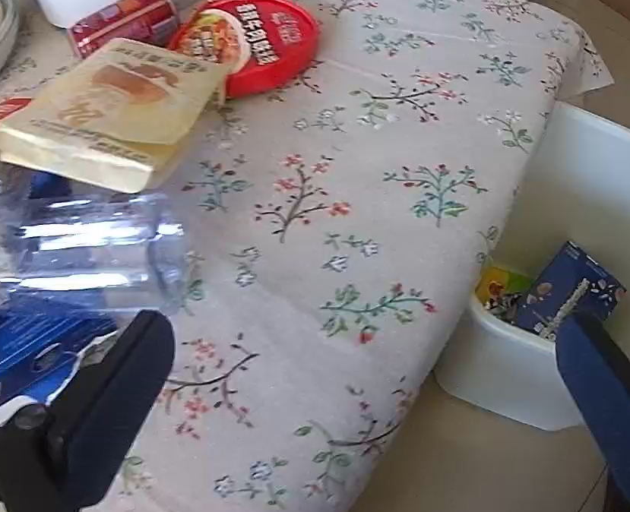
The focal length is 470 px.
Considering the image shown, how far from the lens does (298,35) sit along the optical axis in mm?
322

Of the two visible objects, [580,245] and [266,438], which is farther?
[580,245]

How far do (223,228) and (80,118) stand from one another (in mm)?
98

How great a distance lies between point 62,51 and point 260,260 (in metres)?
0.305

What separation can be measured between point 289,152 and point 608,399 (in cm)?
23.4

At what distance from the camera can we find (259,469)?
0.629 feet

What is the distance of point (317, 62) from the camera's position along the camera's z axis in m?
0.321

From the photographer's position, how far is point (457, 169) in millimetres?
261

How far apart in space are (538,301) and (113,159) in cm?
43.6

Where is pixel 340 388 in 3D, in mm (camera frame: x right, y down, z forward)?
(10, 60, 207)

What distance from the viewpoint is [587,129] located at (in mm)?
349

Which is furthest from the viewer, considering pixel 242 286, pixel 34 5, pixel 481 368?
pixel 34 5

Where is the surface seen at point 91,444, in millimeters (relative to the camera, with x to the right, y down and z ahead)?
(-42, 37, 76)

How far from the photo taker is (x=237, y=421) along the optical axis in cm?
20.4

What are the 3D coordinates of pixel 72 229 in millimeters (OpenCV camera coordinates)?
(-111, -8, 192)

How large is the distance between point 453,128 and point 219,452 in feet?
0.755

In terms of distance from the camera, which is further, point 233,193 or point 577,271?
point 577,271

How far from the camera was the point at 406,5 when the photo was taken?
0.355m

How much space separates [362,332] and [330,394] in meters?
0.034

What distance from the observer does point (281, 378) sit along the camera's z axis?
0.212m

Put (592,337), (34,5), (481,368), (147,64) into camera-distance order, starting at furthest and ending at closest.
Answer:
(34,5), (481,368), (147,64), (592,337)

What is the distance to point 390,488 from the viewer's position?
1.504 ft

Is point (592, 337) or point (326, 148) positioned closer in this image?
point (592, 337)
